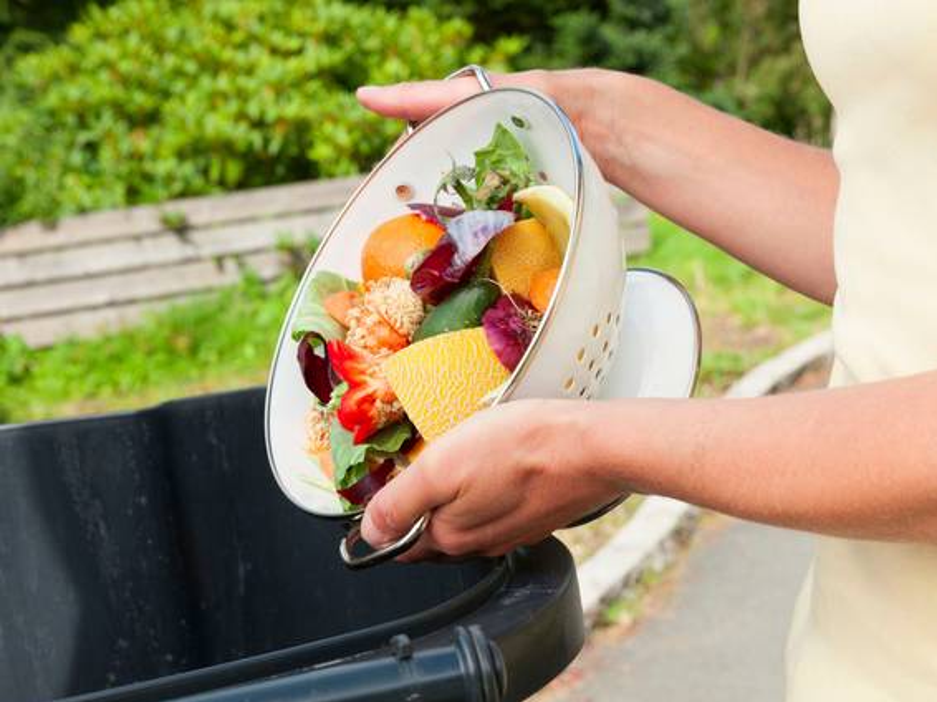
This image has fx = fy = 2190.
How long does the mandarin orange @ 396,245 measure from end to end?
5 centimeters
